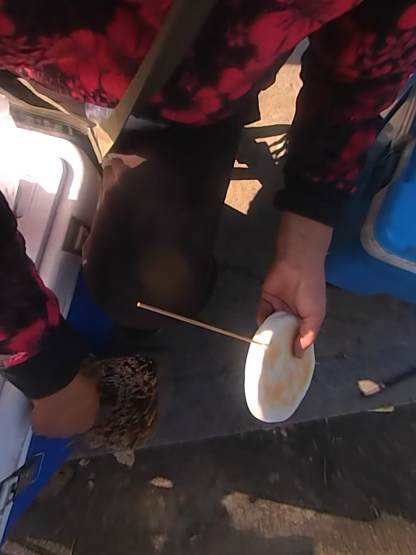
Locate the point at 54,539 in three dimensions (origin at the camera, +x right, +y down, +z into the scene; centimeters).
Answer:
(-39.3, 67.1, 78.9)

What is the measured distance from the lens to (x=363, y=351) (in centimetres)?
75.3

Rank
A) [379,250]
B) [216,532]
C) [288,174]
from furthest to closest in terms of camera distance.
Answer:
[216,532] → [379,250] → [288,174]

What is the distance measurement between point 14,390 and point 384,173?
580 millimetres

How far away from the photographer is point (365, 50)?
229mm

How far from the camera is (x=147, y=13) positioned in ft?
0.63

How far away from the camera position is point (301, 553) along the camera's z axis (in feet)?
2.57

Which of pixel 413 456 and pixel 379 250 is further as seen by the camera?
pixel 413 456

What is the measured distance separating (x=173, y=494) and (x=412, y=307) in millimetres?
756

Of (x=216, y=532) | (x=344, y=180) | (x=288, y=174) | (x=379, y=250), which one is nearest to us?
(x=344, y=180)

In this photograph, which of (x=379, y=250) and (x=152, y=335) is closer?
(x=379, y=250)

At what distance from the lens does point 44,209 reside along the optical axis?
0.39m

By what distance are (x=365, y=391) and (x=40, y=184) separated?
0.79 m

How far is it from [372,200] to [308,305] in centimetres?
21.3

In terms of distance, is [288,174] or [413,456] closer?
[288,174]

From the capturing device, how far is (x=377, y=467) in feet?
2.68

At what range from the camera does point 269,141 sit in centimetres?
78.4

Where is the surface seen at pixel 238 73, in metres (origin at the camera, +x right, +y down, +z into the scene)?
(0.022, -0.146, 0.218)

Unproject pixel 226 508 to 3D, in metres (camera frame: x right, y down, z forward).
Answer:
(0.050, 0.609, 0.808)

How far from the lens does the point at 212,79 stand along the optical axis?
8.90 inches

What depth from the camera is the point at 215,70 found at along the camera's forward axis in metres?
0.22

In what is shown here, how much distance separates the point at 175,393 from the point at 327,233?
1.760 ft

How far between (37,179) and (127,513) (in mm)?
835
